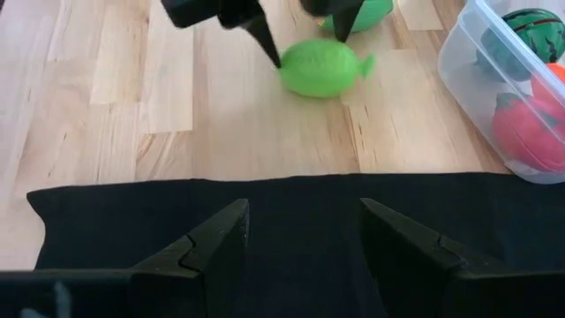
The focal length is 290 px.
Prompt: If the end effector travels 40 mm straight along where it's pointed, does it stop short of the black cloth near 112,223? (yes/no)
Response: yes

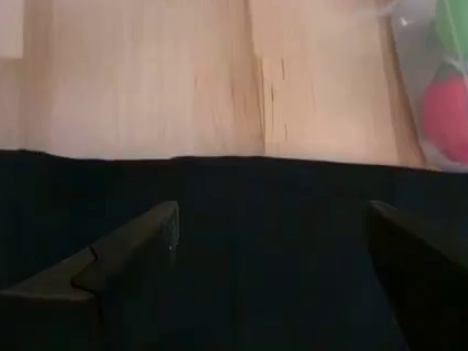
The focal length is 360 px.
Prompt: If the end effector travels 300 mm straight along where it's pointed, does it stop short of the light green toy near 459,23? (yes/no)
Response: no

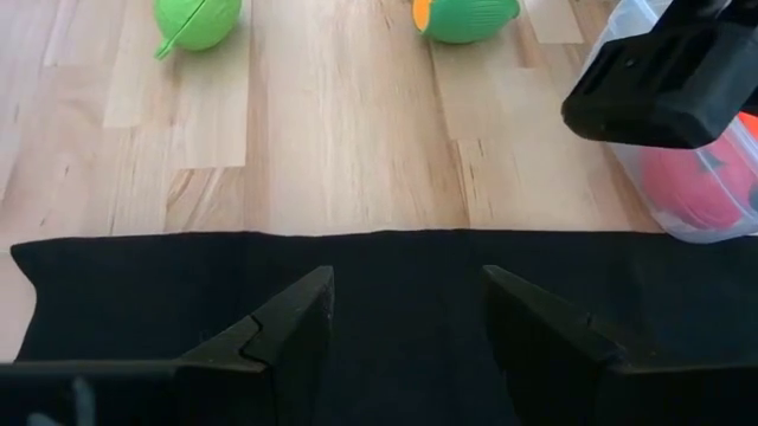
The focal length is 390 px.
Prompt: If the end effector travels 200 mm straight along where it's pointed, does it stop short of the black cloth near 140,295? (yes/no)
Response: no

